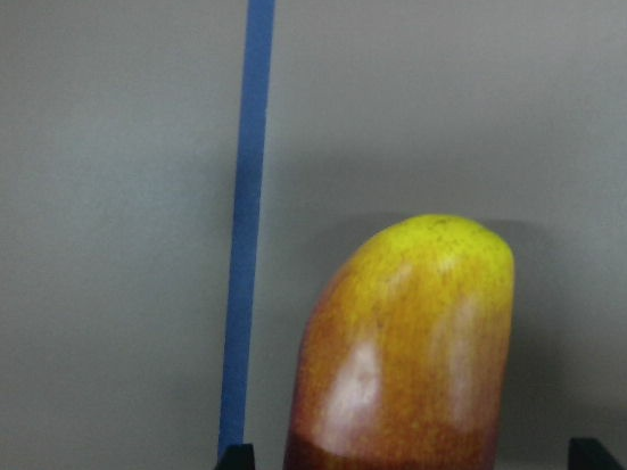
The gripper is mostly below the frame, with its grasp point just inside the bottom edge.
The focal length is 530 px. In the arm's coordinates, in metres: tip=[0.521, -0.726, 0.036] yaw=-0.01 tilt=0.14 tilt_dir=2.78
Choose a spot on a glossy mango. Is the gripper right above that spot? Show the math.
Glossy mango: pixel (393, 430)
Spot straight below the gripper: (408, 454)
Gap right in the image ~ -0.002 m
Gap up in the image ~ 0.017 m
Image right, in the arm's axes = (cos(yaw), sin(yaw)) = (cos(-0.01), sin(-0.01)) = (1.000, -0.010)
Image up, in the arm's axes = (-sin(yaw), cos(yaw)) = (0.010, 1.000)
Move = gap right * image right + gap up * image up = -0.002 * (1.000, -0.010) + 0.017 * (0.010, 1.000) = (-0.002, 0.017) m
Goal = tip + move = (0.521, -0.726) + (-0.002, 0.017) = (0.519, -0.709) m
Length of the move = sqrt((-0.002)**2 + 0.017**2) = 0.017 m
Lined up (within 0.02 m)? 0.017 < 0.02, so yes
